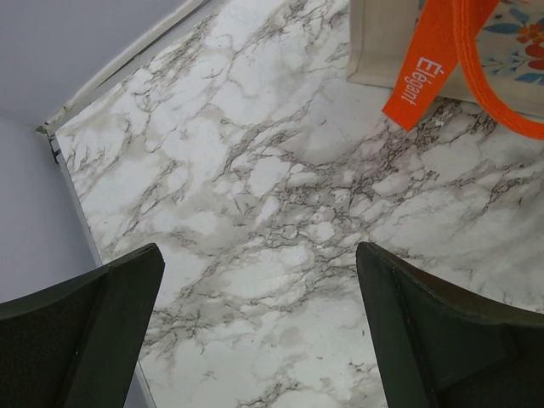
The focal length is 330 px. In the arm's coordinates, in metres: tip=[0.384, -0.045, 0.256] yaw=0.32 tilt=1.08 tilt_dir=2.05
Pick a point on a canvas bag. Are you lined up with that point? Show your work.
Canvas bag: at (448, 27)
Where the gripper would land if it went straight down: (328, 261)
Offset right in the image ≈ 0.108 m
Offset up in the image ≈ 0.152 m
Image right, in the arm's axes = (cos(yaw), sin(yaw)) = (cos(0.32), sin(0.32)) = (0.949, 0.315)
Image up, in the arm's axes = (-sin(yaw), cos(yaw)) = (-0.315, 0.949)
Move = offset right × image right + offset up × image up = 0.108 × (0.949, 0.315) + 0.152 × (-0.315, 0.949) = (0.055, 0.178) m
Goal = tip + move = (0.384, -0.045) + (0.055, 0.178) = (0.439, 0.133) m
Length of the move = √(0.055² + 0.178²) = 0.186 m
Lined up (within 0.02 m)? 0.186 ≥ 0.02, so no
